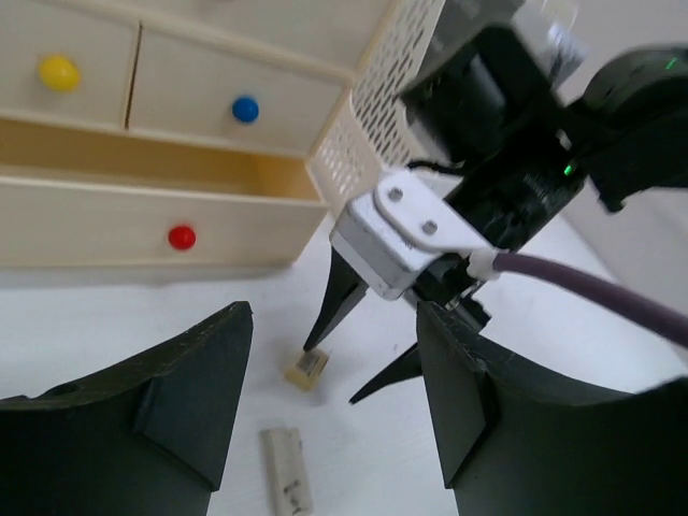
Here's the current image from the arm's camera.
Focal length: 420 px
the red knob span across = 0.020m
the block width across = 0.021m
the block maximum length = 0.032m
closest to lens, the eraser or the block = The eraser
the block at (x=306, y=369) to the red knob at (x=181, y=238) dist = 0.133m
the red knob observed depth = 0.300m
